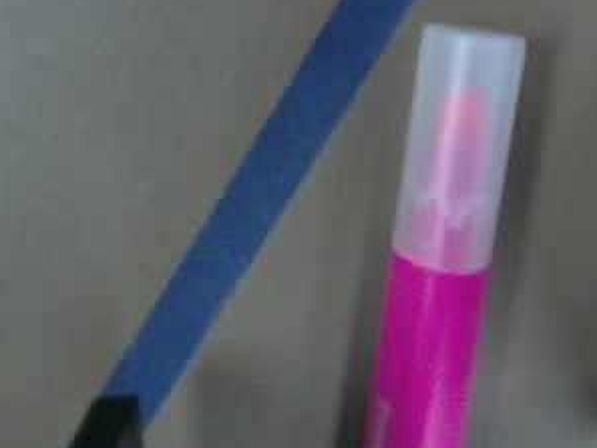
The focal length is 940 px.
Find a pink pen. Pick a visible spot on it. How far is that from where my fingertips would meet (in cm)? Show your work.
Where the fingertips would meet: pixel (388, 422), depth: about 16.0 cm
Pink pen: pixel (469, 71), depth: about 14.0 cm
Forward = object depth - fingertip depth = 14.0 - 16.0 = -2.0 cm
Right of the fingertips: about 1.1 cm
Down from the fingertips: about -6.0 cm
Total distance = sqrt(forward^2 + right^2 + down^2) = sqrt((-2.0)^2 + 1.1^2 + (-6.0)^2) = 6.4 cm
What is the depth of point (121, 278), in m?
0.156
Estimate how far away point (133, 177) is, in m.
0.154
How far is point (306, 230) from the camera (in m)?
0.153
